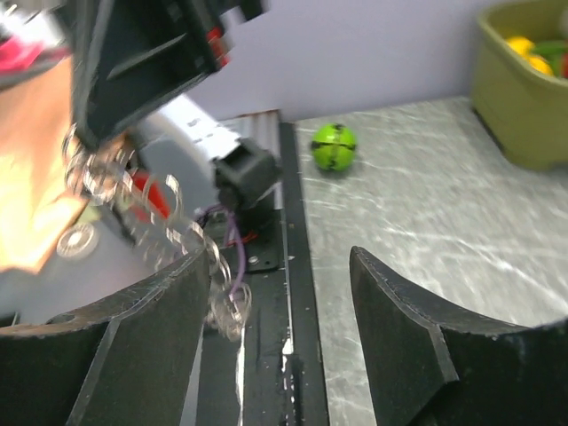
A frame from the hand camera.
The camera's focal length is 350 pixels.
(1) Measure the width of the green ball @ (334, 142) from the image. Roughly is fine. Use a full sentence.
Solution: For the green ball @ (334, 142), the width is 75 mm.
